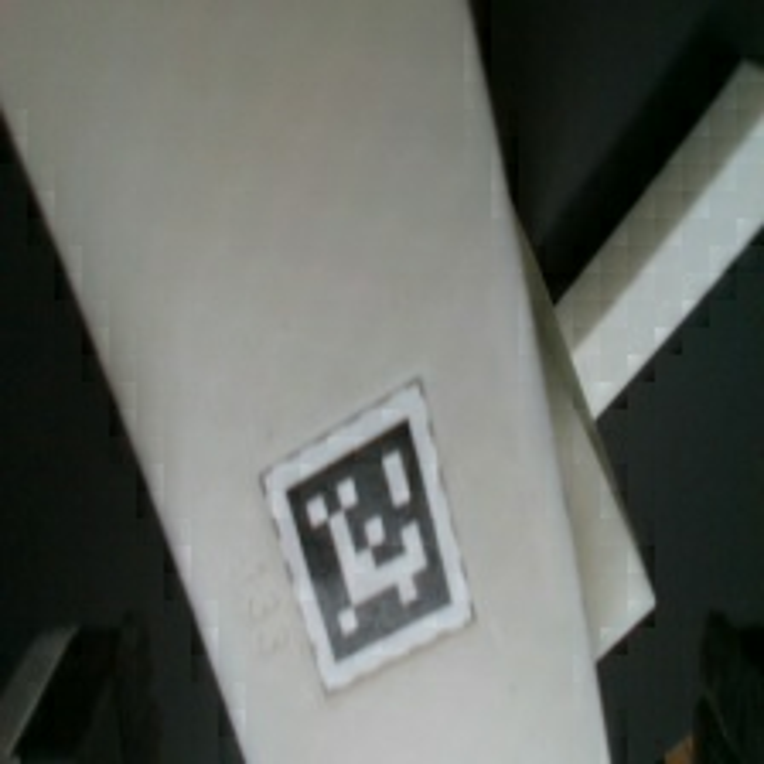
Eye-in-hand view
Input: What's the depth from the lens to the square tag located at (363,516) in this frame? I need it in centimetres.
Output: 8.2
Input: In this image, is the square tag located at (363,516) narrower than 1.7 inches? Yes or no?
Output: yes
